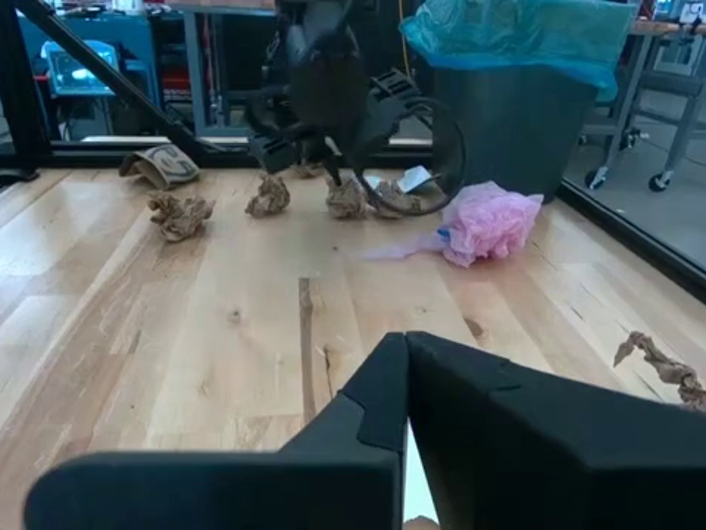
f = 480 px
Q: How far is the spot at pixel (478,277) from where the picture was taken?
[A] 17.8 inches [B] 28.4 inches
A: A
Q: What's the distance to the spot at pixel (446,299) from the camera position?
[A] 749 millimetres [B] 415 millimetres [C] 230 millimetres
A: B
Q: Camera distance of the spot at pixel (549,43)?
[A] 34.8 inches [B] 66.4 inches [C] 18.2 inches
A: C
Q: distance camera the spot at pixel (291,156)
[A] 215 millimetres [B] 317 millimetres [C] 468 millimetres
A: C
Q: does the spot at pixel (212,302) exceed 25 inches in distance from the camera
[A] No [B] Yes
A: A
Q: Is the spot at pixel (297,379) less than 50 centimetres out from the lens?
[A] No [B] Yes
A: B
